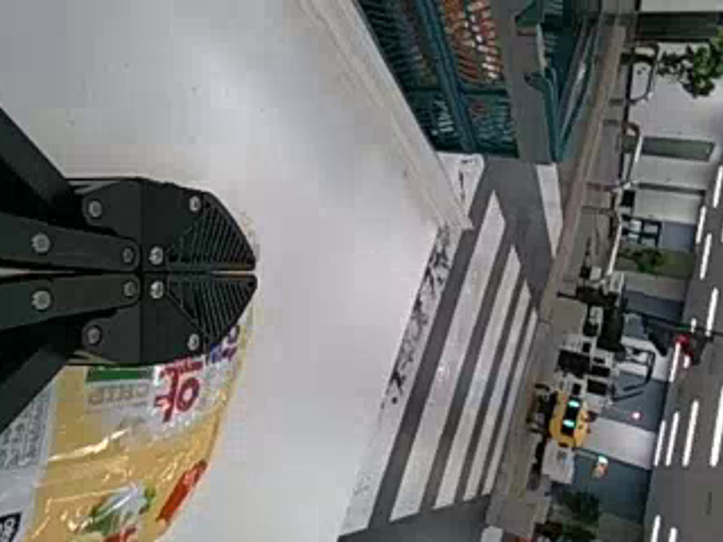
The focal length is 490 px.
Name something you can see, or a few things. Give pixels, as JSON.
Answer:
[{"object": "yellow bag", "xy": [134, 450]}]

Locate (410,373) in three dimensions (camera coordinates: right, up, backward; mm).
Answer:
(277, -574, -2726)

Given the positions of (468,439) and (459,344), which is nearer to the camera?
(459,344)

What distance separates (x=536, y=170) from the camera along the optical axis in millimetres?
4410

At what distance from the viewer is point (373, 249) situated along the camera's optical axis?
0.51 m

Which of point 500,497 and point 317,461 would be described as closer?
point 317,461

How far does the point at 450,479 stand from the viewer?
155.31 inches

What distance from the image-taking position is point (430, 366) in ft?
9.85

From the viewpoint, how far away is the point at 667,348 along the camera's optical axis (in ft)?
18.43

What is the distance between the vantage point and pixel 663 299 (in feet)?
36.35

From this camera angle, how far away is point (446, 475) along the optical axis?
3.82m

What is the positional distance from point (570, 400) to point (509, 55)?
6.82m

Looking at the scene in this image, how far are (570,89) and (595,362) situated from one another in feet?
30.84

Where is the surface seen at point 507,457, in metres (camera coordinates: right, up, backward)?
(1.841, -2.351, -6.023)

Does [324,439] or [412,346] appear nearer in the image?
[324,439]

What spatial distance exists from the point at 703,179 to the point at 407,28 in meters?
12.94

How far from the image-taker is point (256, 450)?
1.342 feet

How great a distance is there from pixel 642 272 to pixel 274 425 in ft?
41.76
